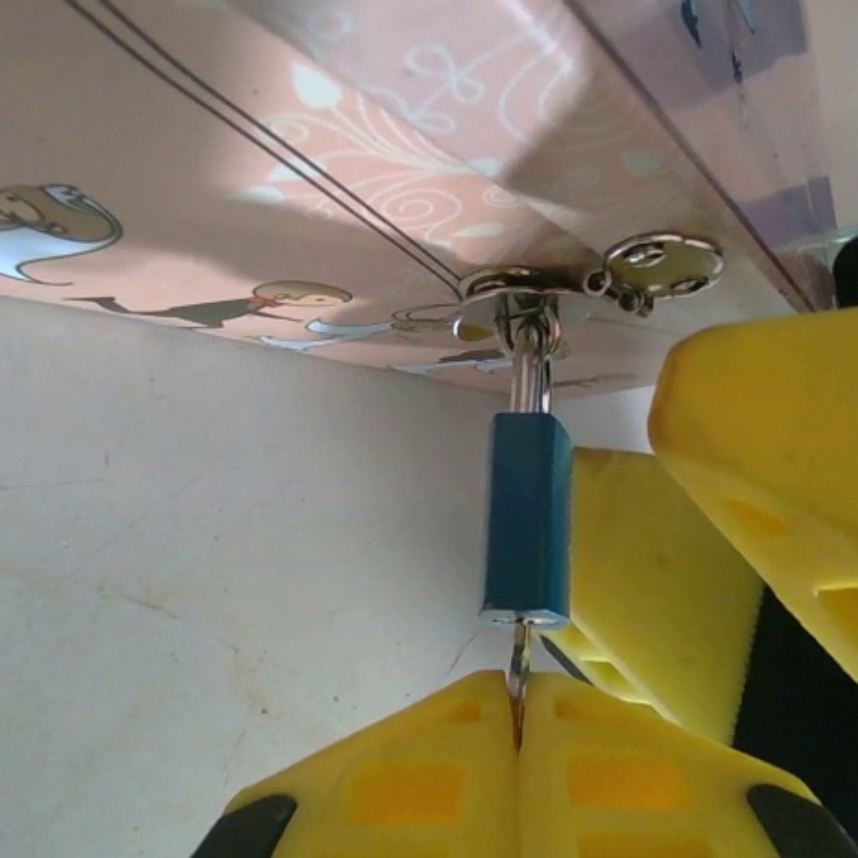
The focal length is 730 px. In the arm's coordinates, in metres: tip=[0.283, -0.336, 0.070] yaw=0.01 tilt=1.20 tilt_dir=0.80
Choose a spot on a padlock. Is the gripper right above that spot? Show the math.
Padlock: at (528, 515)
Going straight down, the gripper lands at: (518, 712)
Gap right in the image: about -0.012 m
Gap up in the image: about 0.023 m
Image right, in the arm's axes = (cos(yaw), sin(yaw)) = (cos(0.01), sin(0.01)) = (1.000, 0.010)
Image up, in the arm's axes = (-sin(yaw), cos(yaw)) = (-0.010, 1.000)
Move = gap right * image right + gap up * image up = -0.012 * (1.000, 0.010) + 0.023 * (-0.010, 1.000) = (-0.012, 0.023) m
Target = tip + move = (0.283, -0.336) + (-0.012, 0.023) = (0.271, -0.313) m
Distance to move = sqrt((-0.012)^2 + 0.023^2) = 0.026 m
Lined up (within 0.02 m)? 0.026 >= 0.02, so no
